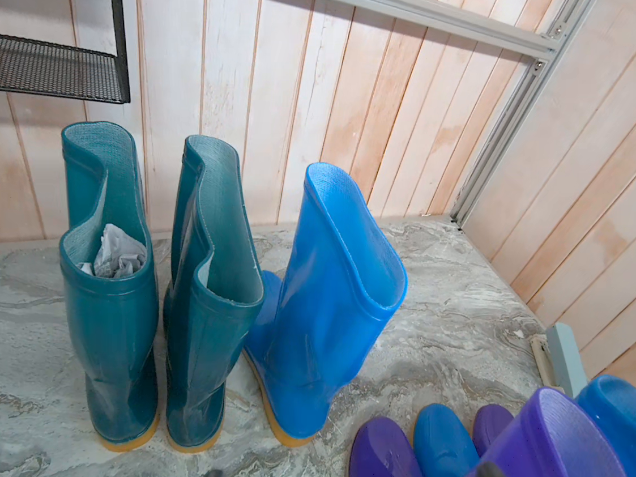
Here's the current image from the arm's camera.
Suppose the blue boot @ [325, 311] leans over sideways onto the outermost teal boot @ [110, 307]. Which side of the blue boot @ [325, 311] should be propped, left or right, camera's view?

left

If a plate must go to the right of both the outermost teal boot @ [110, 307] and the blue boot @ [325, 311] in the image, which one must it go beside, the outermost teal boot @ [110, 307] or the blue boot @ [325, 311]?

the blue boot

